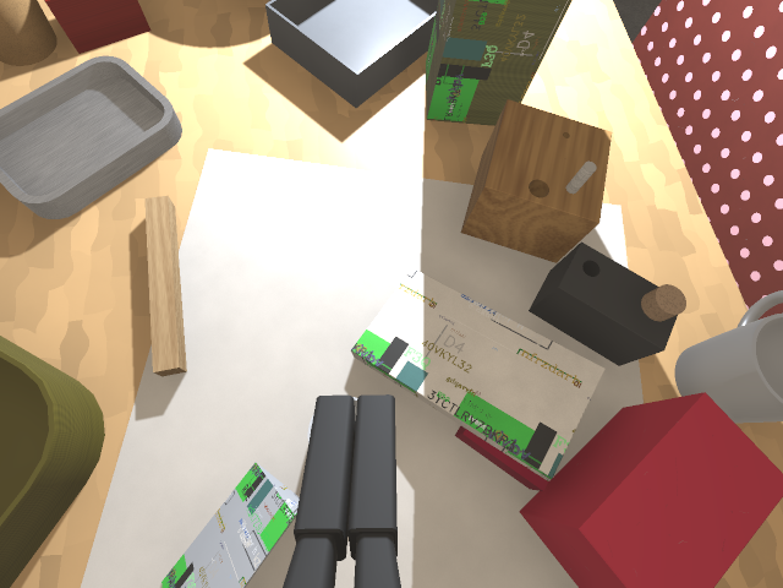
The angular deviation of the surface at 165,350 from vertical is 90 deg.
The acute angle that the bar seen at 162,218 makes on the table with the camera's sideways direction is 77 deg.
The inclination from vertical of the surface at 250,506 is 31 deg.
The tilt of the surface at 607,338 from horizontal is 90 deg.
